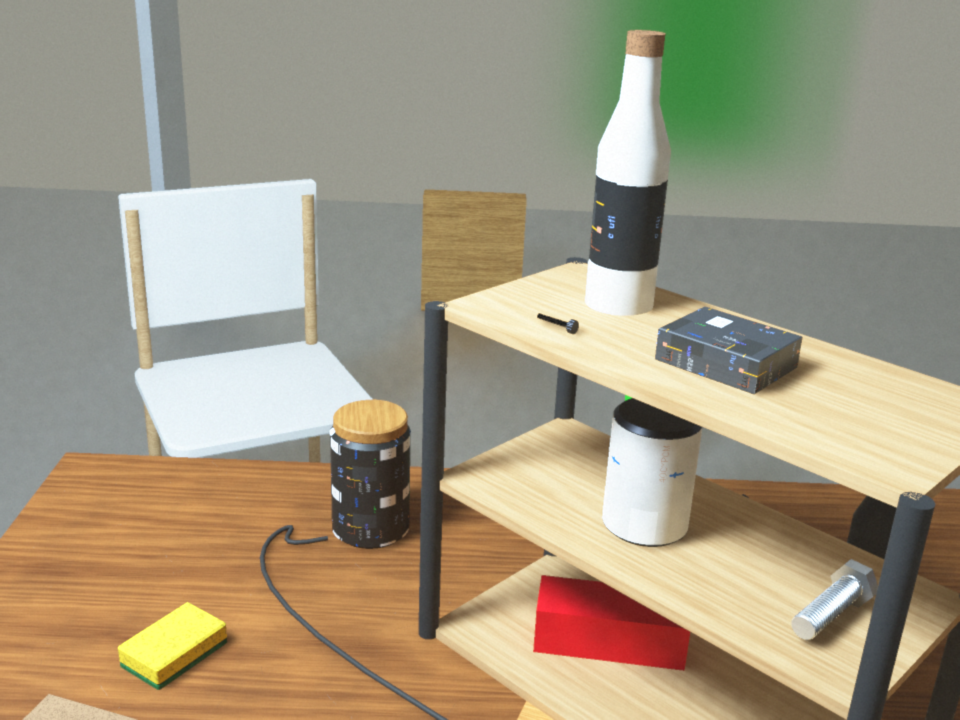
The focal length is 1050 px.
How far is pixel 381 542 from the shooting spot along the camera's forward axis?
1.179 m

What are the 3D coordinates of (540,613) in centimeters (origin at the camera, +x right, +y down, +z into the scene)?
(5.7, 24.1, 99.9)

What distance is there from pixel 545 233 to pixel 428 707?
408.4 centimetres

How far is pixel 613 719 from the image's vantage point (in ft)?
3.084

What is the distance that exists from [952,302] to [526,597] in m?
3.724

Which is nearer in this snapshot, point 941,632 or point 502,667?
point 941,632

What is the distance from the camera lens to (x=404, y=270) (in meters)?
4.365

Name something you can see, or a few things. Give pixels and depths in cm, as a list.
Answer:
- sponge (172, 645): 98.6 cm
- block (604, 626): 99.5 cm

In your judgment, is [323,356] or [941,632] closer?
[941,632]

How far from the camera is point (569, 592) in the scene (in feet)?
3.368

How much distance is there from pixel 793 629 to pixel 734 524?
157 mm

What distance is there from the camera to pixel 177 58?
12.570 feet

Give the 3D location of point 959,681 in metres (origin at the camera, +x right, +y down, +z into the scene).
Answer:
(0.392, 0.263, 0.860)

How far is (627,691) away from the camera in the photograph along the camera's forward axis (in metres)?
0.974

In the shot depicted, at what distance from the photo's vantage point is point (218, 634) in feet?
3.327

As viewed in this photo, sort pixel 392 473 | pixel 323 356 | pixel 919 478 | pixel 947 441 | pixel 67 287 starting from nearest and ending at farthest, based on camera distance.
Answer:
1. pixel 919 478
2. pixel 947 441
3. pixel 392 473
4. pixel 323 356
5. pixel 67 287

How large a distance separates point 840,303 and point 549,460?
349.7cm

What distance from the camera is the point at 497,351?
363.9 centimetres
